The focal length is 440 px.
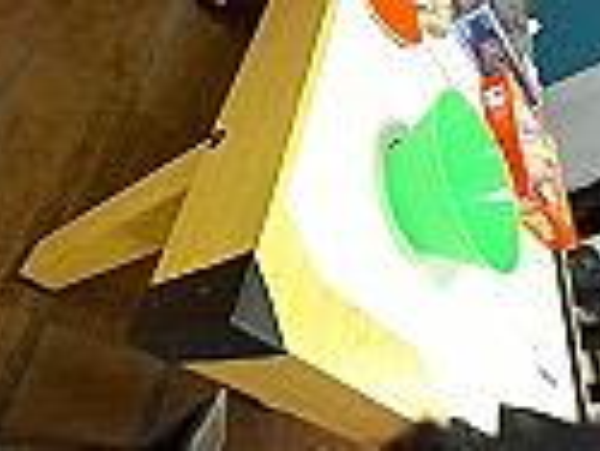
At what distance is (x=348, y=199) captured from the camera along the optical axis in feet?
1.34

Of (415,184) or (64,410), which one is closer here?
(415,184)

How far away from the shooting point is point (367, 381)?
0.33 m

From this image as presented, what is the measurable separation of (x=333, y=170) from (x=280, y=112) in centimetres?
7.3

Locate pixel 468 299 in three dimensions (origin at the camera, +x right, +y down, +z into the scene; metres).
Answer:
(0.205, 0.091, 0.542)

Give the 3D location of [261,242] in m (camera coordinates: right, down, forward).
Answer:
(-0.025, 0.011, 0.283)

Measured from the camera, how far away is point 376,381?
1.096 ft

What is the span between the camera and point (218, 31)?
1.50m

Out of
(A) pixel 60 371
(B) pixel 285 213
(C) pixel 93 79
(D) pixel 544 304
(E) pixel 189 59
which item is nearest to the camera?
(B) pixel 285 213

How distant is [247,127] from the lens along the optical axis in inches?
15.96

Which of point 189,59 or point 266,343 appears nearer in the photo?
point 266,343

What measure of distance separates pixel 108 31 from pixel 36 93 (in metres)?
0.31

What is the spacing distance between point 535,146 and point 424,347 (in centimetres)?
54.4

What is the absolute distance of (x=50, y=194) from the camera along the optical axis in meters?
0.95

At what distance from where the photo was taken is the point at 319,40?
0.41 meters

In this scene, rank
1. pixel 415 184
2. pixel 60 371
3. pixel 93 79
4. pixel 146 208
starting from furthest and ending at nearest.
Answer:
pixel 93 79 → pixel 60 371 → pixel 146 208 → pixel 415 184

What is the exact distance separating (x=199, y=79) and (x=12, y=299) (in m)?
0.85

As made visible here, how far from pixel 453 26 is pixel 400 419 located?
72.1cm

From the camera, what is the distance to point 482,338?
544mm

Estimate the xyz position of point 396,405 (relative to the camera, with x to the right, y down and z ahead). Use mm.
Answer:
(75, 141, 343)

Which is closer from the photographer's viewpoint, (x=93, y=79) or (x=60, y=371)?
(x=60, y=371)

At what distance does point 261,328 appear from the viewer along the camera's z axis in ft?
0.86

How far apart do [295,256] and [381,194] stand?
0.18 meters
